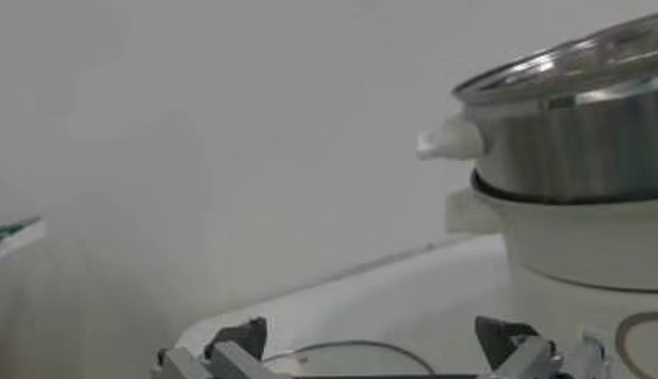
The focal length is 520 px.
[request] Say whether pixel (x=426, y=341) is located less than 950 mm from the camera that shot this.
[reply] yes
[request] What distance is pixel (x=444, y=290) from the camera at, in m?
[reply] 0.587
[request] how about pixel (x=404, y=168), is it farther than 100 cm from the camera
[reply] no
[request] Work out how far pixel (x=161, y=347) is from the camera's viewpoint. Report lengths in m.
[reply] 0.782
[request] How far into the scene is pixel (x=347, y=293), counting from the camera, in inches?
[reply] 26.0
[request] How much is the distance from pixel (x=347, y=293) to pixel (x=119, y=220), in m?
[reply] 0.340
